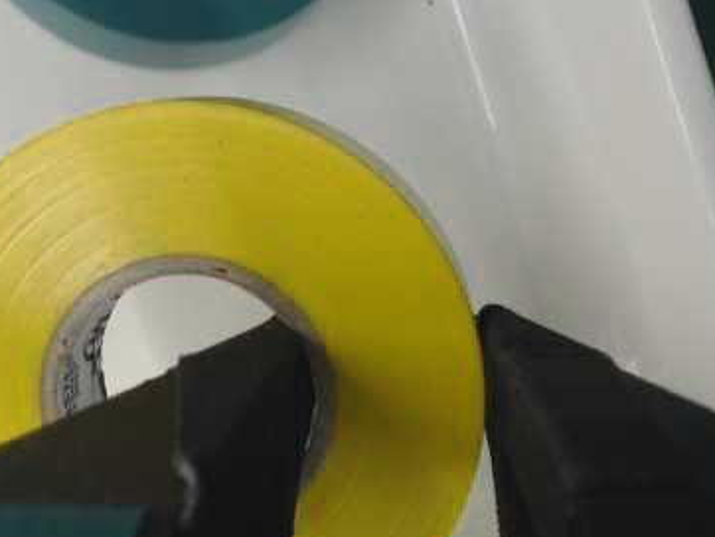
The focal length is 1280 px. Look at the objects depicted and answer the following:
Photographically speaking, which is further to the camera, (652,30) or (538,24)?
(538,24)

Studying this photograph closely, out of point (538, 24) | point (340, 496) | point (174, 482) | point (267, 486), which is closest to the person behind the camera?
point (174, 482)

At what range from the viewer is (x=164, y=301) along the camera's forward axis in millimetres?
226

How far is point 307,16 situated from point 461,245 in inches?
2.03

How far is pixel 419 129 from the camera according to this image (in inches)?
9.64

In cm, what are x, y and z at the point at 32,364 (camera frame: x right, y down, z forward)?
(-3.4, 1.0, 13.6)

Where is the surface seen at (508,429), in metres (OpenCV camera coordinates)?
(0.015, 0.016, 0.123)

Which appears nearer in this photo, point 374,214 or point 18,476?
point 18,476

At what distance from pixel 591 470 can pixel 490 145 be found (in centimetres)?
15.8

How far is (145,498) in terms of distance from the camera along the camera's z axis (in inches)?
3.59

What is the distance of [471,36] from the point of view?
248 millimetres

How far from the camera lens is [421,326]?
0.447 ft

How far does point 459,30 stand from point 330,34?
2.5 centimetres

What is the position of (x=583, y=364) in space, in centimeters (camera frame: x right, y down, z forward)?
(2.2, 0.9, 12.6)

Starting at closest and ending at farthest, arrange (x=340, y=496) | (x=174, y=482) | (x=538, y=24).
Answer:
(x=174, y=482) < (x=340, y=496) < (x=538, y=24)

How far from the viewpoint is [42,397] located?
138 millimetres

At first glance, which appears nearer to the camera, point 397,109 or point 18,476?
point 18,476

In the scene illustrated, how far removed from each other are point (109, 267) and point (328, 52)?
11.6 cm

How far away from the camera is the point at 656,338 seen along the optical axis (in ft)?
0.77

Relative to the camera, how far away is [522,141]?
246mm

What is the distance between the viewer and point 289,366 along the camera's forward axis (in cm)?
13.2

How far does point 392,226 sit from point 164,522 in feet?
0.18

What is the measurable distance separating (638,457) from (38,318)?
6.7 centimetres
